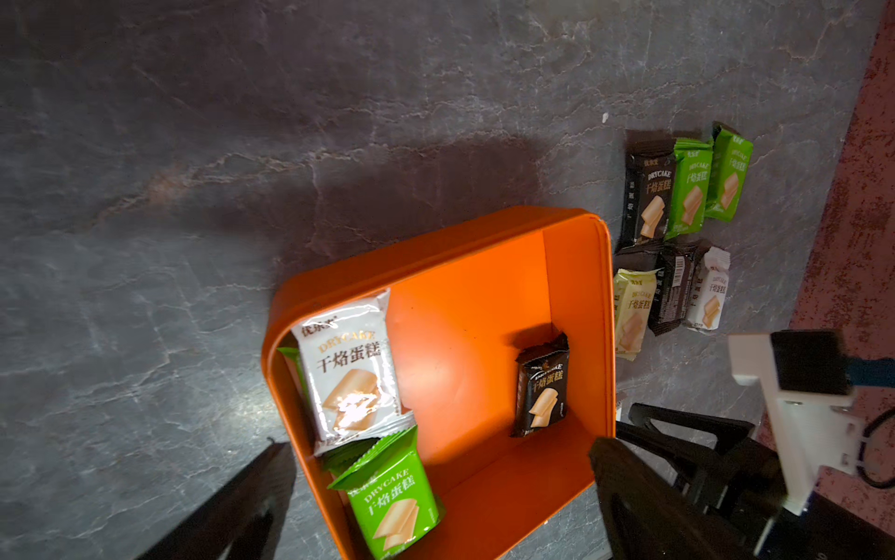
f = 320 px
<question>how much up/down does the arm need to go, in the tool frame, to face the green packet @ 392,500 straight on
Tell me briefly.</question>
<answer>Looks like 10.3 cm down.</answer>
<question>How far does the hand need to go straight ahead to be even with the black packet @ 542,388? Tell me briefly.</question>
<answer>11.5 cm more.</answer>
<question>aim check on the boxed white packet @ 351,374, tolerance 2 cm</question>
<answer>no</answer>
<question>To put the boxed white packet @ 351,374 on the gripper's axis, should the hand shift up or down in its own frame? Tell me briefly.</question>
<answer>It's down in the gripper's frame.</answer>
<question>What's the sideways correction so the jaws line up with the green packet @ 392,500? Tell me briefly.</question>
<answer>Close to 3.1 cm left.</answer>
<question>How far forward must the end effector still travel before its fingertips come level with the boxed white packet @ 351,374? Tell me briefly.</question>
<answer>Close to 5.8 cm.</answer>
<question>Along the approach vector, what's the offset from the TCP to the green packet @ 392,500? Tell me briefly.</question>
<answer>About 4.7 cm along the axis.</answer>
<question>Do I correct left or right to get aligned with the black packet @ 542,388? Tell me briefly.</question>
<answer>Right, I think.</answer>
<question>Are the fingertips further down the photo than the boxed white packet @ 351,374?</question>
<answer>Yes.</answer>
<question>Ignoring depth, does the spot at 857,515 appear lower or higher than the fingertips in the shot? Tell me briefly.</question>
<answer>In the shot, the spot at 857,515 appears lower than the fingertips.</answer>
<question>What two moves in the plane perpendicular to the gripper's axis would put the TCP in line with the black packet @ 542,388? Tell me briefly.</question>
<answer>You'd move 7.4 cm right and 8.9 cm down.</answer>
